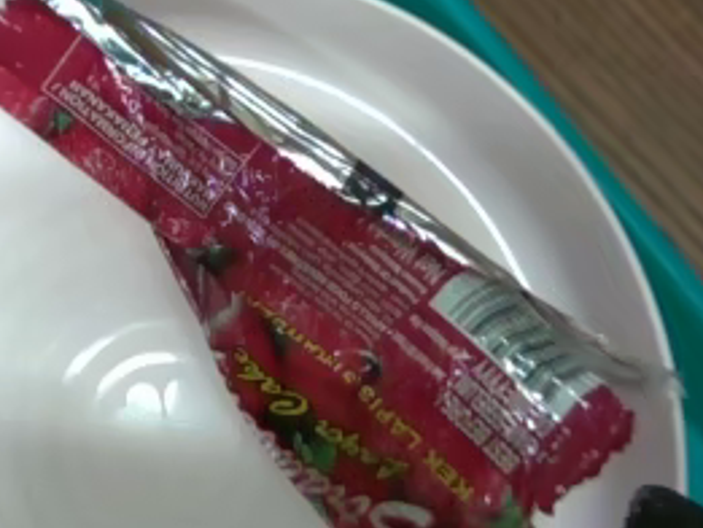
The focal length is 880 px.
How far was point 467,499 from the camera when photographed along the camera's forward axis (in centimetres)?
15.3

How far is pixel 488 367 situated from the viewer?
0.496 feet

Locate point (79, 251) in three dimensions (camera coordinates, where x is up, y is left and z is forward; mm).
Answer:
(2, 56, 175)

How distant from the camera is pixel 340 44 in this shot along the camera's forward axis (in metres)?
0.180

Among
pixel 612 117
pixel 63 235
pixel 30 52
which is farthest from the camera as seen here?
pixel 612 117

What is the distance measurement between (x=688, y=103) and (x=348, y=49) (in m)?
0.075

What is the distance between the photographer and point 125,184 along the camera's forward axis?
14.9 cm

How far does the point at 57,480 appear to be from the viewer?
0.565 feet

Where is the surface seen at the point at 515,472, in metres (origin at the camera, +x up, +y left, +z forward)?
(-0.034, -0.026, 0.152)

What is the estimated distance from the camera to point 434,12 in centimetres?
18.1

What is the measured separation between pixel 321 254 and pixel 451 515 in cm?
4.9

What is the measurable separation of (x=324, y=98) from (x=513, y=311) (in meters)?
0.062

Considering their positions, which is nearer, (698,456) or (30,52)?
(30,52)

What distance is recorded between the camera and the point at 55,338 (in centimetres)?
17.4

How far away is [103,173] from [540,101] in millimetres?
89

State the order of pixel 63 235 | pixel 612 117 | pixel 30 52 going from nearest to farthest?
pixel 30 52
pixel 63 235
pixel 612 117

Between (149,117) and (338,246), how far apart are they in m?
0.039

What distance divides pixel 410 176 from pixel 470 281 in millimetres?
41

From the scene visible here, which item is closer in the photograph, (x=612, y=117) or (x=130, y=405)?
(x=130, y=405)

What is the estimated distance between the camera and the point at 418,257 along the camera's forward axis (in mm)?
151

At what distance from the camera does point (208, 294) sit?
154 millimetres

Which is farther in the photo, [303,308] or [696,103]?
[696,103]

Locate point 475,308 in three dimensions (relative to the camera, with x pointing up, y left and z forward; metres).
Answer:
(-0.007, -0.020, 0.152)
